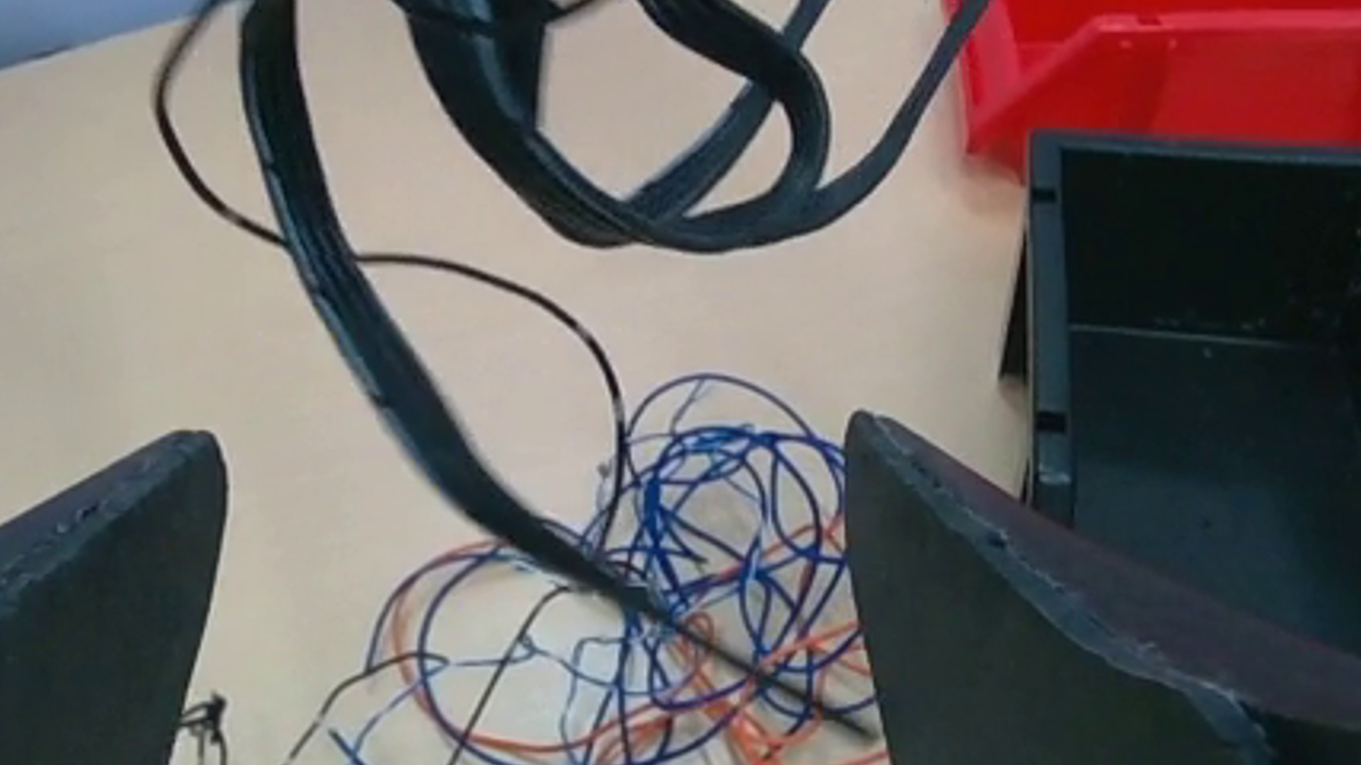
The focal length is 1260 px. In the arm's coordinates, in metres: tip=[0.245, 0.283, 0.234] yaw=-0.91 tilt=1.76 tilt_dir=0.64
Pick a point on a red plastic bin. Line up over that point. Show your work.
Red plastic bin: at (1238, 55)
Going straight down, the gripper lands: below the picture
Gap right in the picture ~ 0.226 m
Gap up in the picture ~ 0.280 m
Picture right, in the arm's axes = (cos(yaw), sin(yaw)) = (cos(-0.91), sin(-0.91)) = (0.614, -0.790)
Picture up, in the arm's axes = (-sin(yaw), cos(yaw)) = (0.790, 0.614)
Move = gap right * picture right + gap up * picture up = 0.226 * (0.614, -0.790) + 0.280 * (0.790, 0.614) = (0.360, -0.007) m
Target = tip + move = (0.245, 0.283) + (0.360, -0.007) = (0.605, 0.276) m
Distance to move = sqrt(0.360**2 + (-0.007)**2) = 0.360 m
Lined up already (within 0.02 m)? 0.360 >= 0.02, so no
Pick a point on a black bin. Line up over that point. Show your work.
Black bin: at (1292, 409)
Going straight down, the gripper lands: below the picture
Gap right in the picture ~ 0.219 m
Gap up in the picture ~ 0.179 m
Picture right, in the arm's axes = (cos(yaw), sin(yaw)) = (cos(-0.91), sin(-0.91)) = (0.614, -0.790)
Picture up, in the arm's axes = (-sin(yaw), cos(yaw)) = (0.790, 0.614)
Move = gap right * picture right + gap up * picture up = 0.219 * (0.614, -0.790) + 0.179 * (0.790, 0.614) = (0.276, -0.063) m
Target = tip + move = (0.245, 0.283) + (0.276, -0.063) = (0.521, 0.220) m
Distance to move = sqrt(0.276**2 + (-0.063)**2) = 0.283 m
Lined up already (within 0.02 m)? 0.283 >= 0.02, so no
